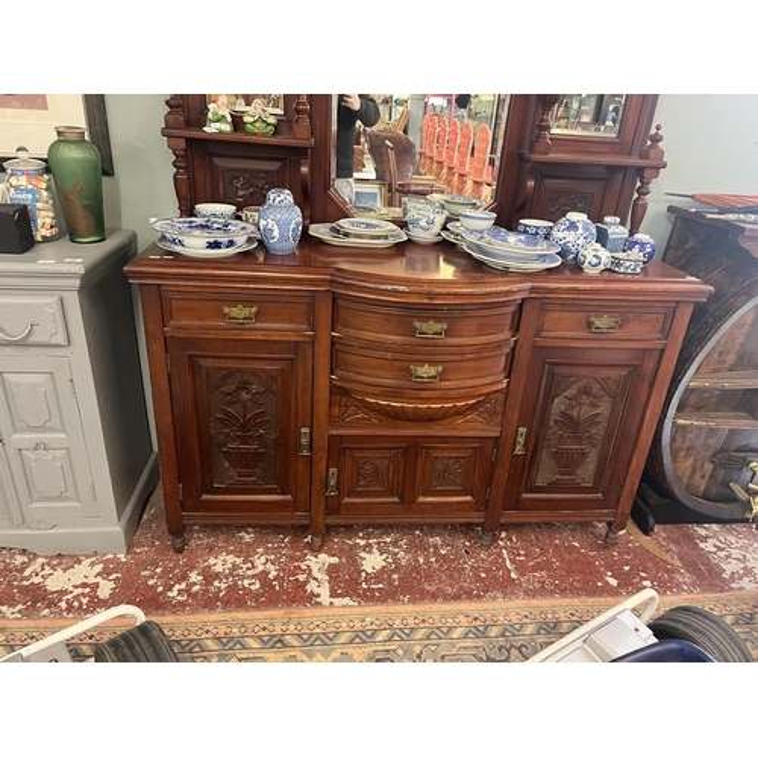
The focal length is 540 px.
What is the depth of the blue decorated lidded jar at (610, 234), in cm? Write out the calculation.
Edge pixels: (611, 215), (611, 253)
Real size ~ 11.4 cm
Size in pixels = 253 - 215 = 38 px
Distance from the camera = focal length * real size / size in pixels = 540 * 11.4 / 38 = 162.0 cm
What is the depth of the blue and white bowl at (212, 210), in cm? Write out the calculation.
Edge pixels: (193, 209), (236, 211)
Real size ~ 12.4 cm
Size in pixels = sqrt((236 - 193)**2 + (211 - 209)**2) = 43 px
Distance from the camera = focal length * real size / size in pixels = 540 * 12.4 / 43 = 155.7 cm
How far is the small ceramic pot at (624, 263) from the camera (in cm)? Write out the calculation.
Edge pixels: (610, 262), (643, 264)
Real size ~ 9.5 cm
Size in pixels = sqrt((643 - 610)**2 + (264 - 262)**2) = 33 px
Distance from the camera = focal length * real size / size in pixels = 540 * 9.5 / 33 = 155.5 cm
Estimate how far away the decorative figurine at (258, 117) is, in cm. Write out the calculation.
Edge pixels: (259, 99), (259, 136)
Real size ~ 10.4 cm
Size in pixels = 136 - 99 = 37 px
Distance from the camera = focal length * real size / size in pixels = 540 * 10.4 / 37 = 151.8 cm
